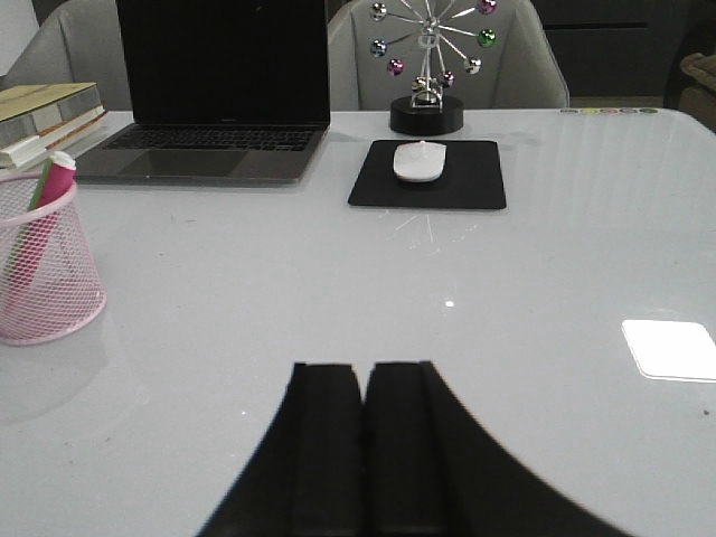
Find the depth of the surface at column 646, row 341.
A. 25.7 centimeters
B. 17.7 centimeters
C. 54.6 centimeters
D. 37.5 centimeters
D.

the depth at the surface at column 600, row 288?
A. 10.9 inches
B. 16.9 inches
B.

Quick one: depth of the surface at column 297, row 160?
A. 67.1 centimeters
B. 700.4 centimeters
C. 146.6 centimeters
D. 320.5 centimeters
A.

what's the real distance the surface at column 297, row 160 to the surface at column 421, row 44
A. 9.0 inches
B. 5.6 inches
A.

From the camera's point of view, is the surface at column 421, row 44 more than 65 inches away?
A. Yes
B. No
B.

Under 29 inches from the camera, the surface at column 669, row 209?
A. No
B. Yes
B.

